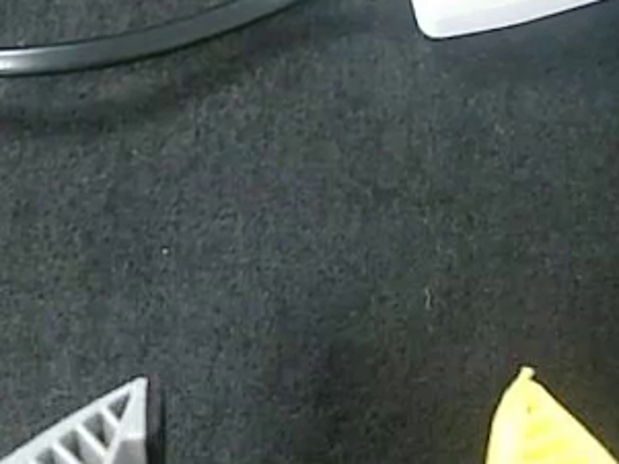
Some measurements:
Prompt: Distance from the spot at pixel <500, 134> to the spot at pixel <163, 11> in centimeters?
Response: 6.6 cm

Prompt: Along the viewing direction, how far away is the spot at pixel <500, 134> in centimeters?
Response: 17.0 cm

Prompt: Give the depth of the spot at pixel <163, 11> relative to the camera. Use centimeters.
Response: 17.5 cm

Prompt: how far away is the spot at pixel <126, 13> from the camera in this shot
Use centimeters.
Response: 17.5 cm

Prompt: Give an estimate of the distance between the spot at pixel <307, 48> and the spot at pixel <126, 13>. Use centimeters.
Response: 3.5 cm

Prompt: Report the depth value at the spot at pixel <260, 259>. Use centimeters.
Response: 16.5 cm

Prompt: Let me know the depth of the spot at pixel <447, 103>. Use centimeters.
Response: 17.1 cm

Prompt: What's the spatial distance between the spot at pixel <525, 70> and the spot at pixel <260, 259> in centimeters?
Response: 5.8 cm

